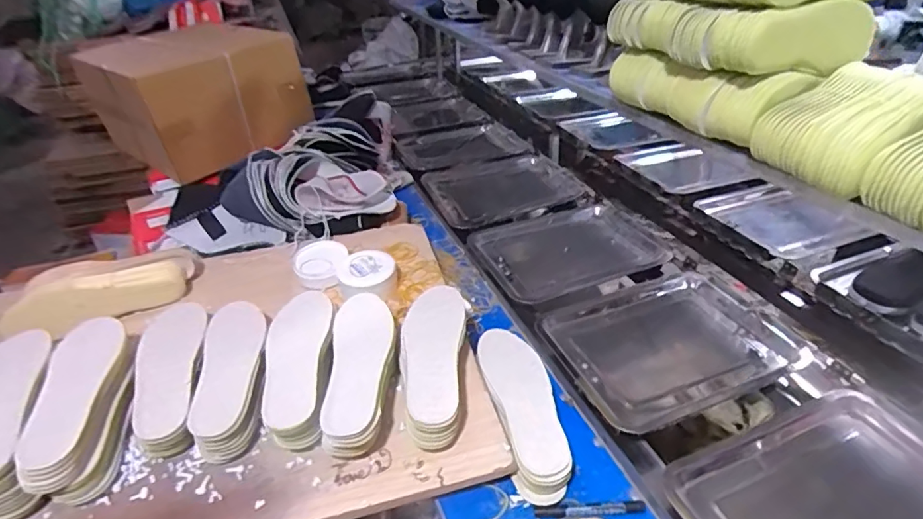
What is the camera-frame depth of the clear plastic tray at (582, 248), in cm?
107.8
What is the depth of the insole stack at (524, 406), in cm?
74.1
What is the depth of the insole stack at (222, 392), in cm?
73.9
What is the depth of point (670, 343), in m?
0.825
